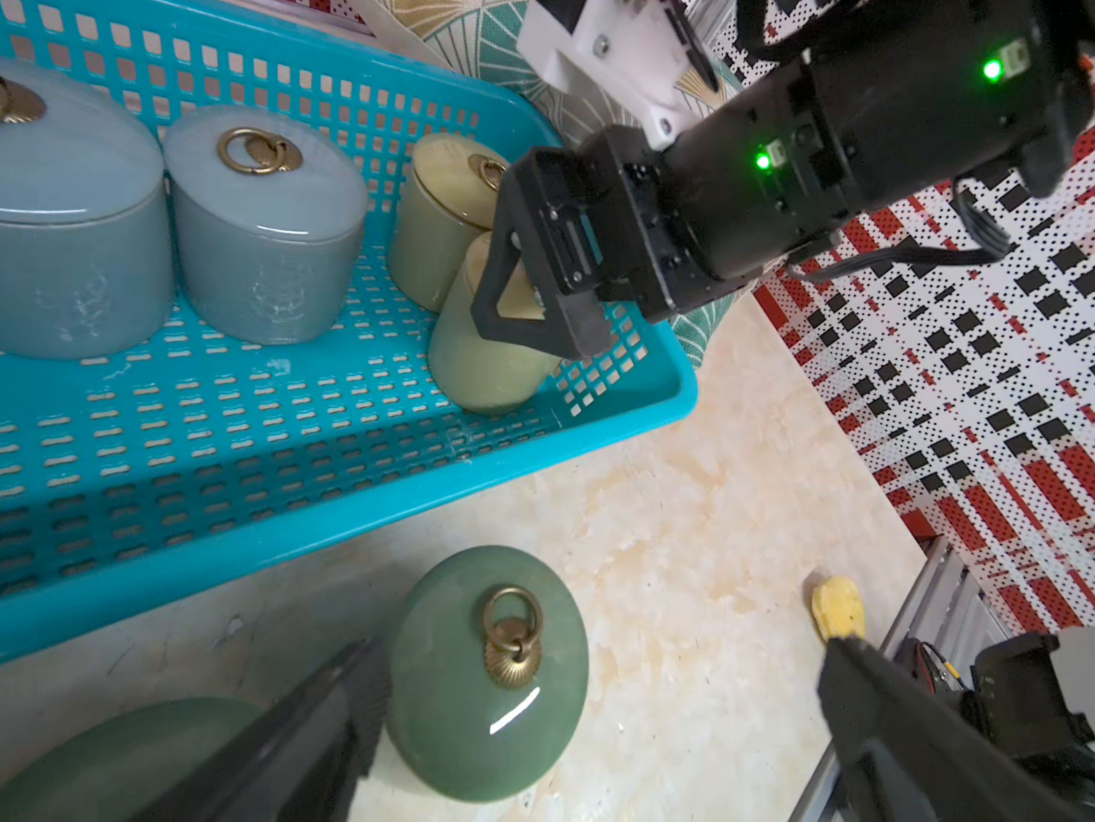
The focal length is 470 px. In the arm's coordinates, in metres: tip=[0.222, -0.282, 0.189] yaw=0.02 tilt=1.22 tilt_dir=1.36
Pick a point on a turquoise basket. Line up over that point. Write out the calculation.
Turquoise basket: at (132, 477)
Going straight down, the gripper lands at: (454, 718)
Offset right in the image ≈ -0.136 m
Offset up in the image ≈ 0.086 m
Image right, in the arm's axes = (cos(yaw), sin(yaw)) = (cos(0.02), sin(0.02)) = (1.000, 0.020)
Image up, in the arm's axes = (-sin(yaw), cos(yaw)) = (-0.020, 1.000)
Move = offset right × image right + offset up × image up = -0.136 × (1.000, 0.020) + 0.086 × (-0.020, 1.000) = (-0.138, 0.083) m
New position = tip + move = (0.222, -0.282) + (-0.138, 0.083) = (0.084, -0.199) m
Length of the move = √((-0.138)² + 0.083²) = 0.161 m
Lined up before moving (within 0.02 m)? 0.161 ≥ 0.02, so no
